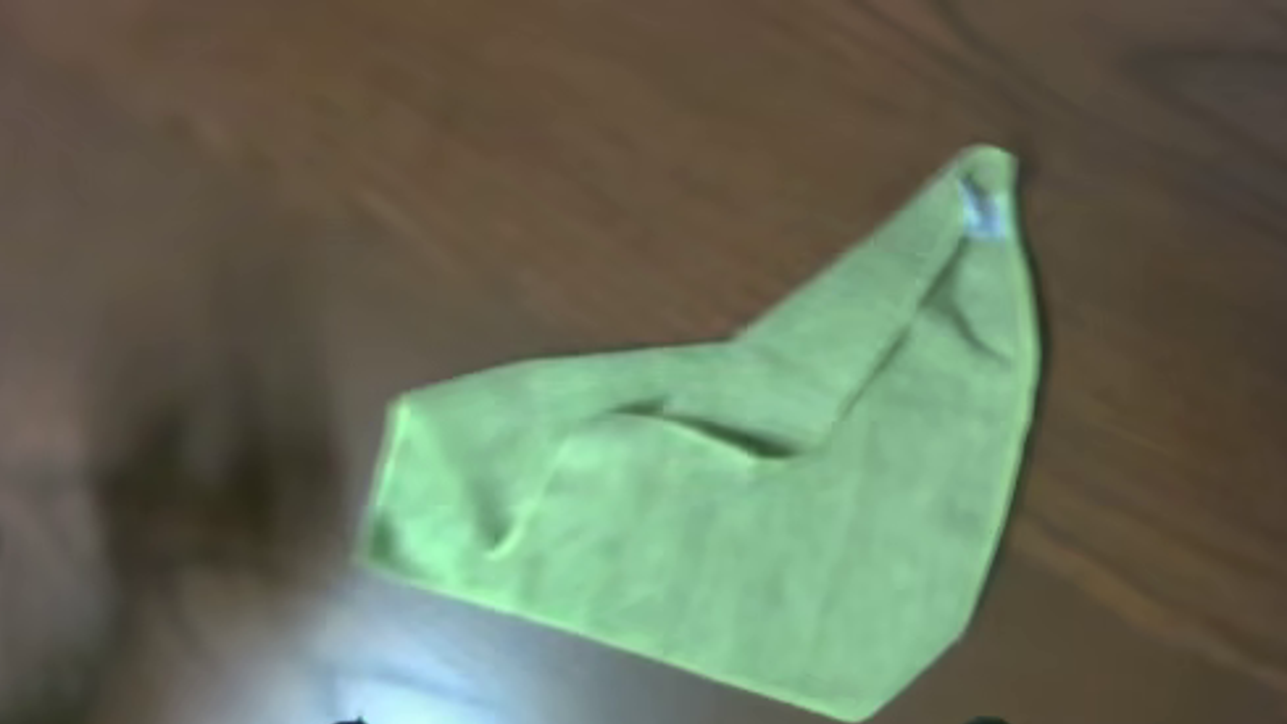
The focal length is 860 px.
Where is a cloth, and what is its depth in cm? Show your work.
Location: (725, 501)
Edges: (685, 348), (846, 720)
Span in the image = √((846 - 685)² + (720 - 348)²) = 405 px
Physical span ≈ 19.6 cm
Distance = focal length · physical span / span in the image = 860 · 19.6 / 405 = 41.6 cm
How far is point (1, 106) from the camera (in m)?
0.506
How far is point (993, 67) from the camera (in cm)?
42.0
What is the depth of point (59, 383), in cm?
48.4
